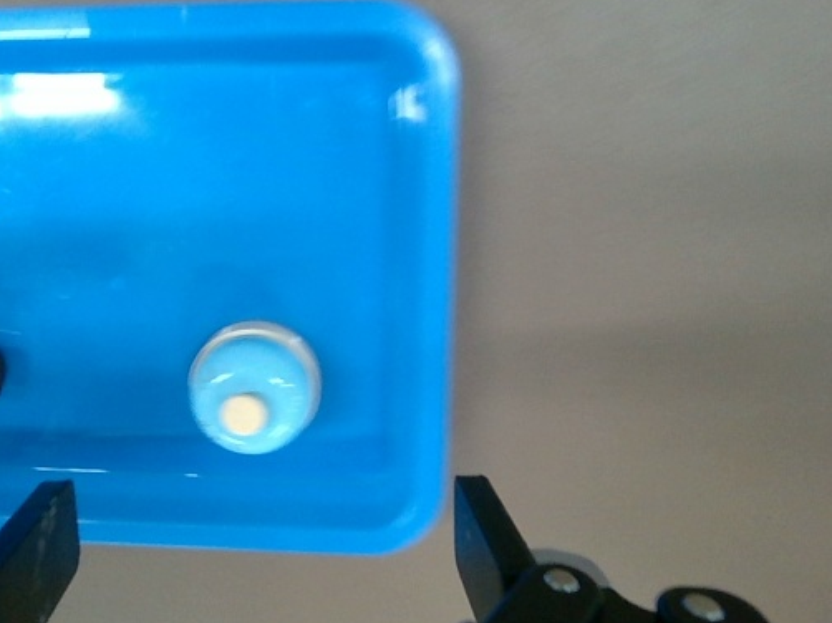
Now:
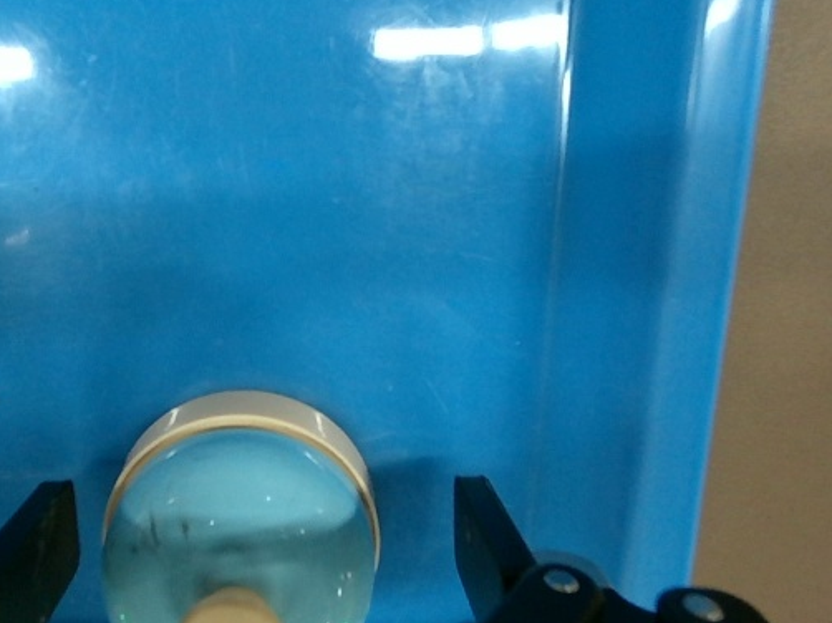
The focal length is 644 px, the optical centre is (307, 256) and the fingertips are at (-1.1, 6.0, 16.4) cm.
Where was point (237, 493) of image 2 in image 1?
[250, 360]
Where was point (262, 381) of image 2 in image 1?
[266, 317]
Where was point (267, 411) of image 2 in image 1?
[266, 329]
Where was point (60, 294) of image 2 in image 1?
[170, 272]
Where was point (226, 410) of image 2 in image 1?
[248, 328]
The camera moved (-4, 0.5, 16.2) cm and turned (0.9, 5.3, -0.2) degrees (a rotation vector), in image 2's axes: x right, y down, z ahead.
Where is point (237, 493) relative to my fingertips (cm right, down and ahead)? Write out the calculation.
Match in image 1: (250, 360)
Lens distortion: small
With the camera's turn undone = (250, 360) rotated by (-0.9, -5.3, 0.2) degrees = (189, 371)
Shift in y = 371 − 493 = -122 px
Pixels from centre = 371 − 256 = 115 px
Depth = (focal length × move down − pixels from centre × move ahead) / shift = (644 × 0.5 − 115 × 16.2) / (-122) = (322 − 1863) / (-122) = -1541 / (-122) = 12.6 cm
Right of the camera = (x − centre x) × depth / focal length = (237 − 307) × 12.6 / 644 = -1.4 cm
Down from the camera = (y − centre y) × depth / focal length = (493 − 256) × 12.6 / 644 = 4.6 cm
Offset = (right, down, depth) − fingertips = (-1.4, 4.6, 12.6) − (-1.1, 6.0, 16.4) = (-0.3, -1.4, -3.8) cm
Between the fingers? maybe
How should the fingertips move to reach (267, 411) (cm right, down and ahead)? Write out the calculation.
Match in image 1: (266, 329)
Lens distortion: small
With the camera's turn undone = (266, 329) rotated by (-0.9, -5.3, 0.2) degrees = (205, 340)
Shift in y = 340 − 411 = -71 px
Pixels from centre = 340 − 256 = 84 px
Depth = (focal length × move down − pixels from centre × move ahead) / shift = (644 × 0.5 − 84 × 16.2) / (-71) = (322 − 1360.8) / (-71) = -1038.8 / (-71) = 14.6 cm
Right of the camera = (x − centre x) × depth / focal length = (267 − 307) × 14.6 / 644 = -0.9 cm
Down from the camera = (y − centre y) × depth / focal length = (411 − 256) × 14.6 / 644 = 3.5 cm
Offset = (right, down, depth) − fingertips = (-0.9, 3.5, 14.6) − (-1.1, 6.0, 16.4) = (0.2, -2.5, -1.8) cm
Between the fingers? no
